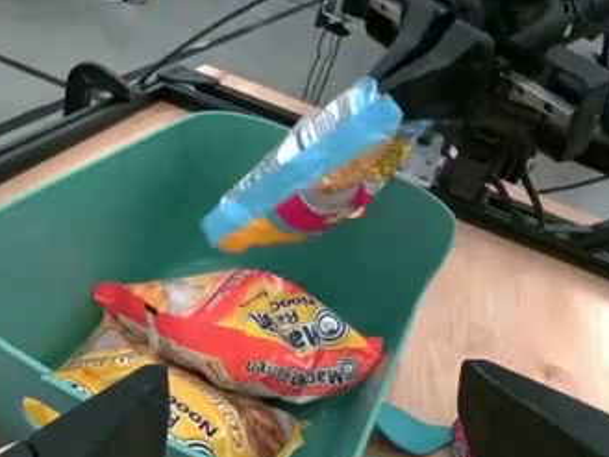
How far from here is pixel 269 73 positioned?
11.513 ft

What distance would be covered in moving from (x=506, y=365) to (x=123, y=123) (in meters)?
0.438

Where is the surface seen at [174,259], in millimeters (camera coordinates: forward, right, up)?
(426, -94, -23)

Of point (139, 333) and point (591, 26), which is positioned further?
point (591, 26)

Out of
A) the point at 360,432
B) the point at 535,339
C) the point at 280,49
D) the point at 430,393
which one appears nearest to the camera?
the point at 360,432

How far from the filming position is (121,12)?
12.611 feet

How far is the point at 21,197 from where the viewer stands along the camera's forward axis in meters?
0.258

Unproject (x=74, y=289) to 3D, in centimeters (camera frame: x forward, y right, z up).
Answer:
(31.8, -12.6, -3.3)

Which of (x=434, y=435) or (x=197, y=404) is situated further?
(x=434, y=435)

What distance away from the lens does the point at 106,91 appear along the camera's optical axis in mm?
640

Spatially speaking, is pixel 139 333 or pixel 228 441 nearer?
pixel 228 441

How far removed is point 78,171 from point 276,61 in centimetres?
355.5

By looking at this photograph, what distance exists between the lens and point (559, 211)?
29.20 inches

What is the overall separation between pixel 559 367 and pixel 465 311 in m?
0.085

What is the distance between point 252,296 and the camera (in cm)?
32.3

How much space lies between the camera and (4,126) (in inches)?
88.60

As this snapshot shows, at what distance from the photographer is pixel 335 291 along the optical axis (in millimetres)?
448

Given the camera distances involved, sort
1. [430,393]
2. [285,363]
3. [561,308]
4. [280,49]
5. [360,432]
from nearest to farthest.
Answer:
[360,432]
[285,363]
[430,393]
[561,308]
[280,49]

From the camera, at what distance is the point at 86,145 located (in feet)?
1.845

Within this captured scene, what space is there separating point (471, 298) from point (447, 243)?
0.606 feet

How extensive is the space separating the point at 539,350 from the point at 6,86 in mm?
2622

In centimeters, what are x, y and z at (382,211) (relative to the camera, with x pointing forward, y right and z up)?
(41.7, 5.2, 1.1)

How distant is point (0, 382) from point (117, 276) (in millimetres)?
159
